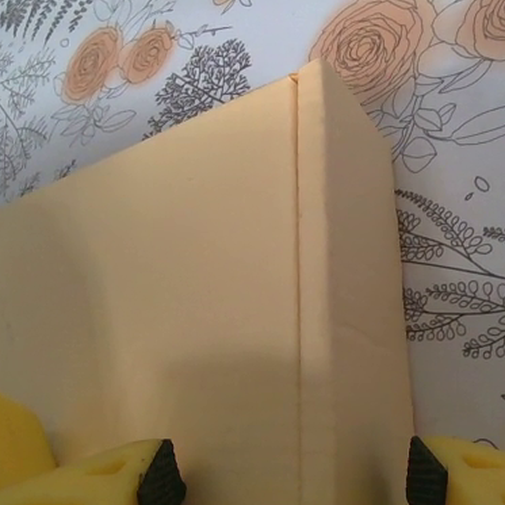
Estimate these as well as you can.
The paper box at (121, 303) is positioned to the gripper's left.
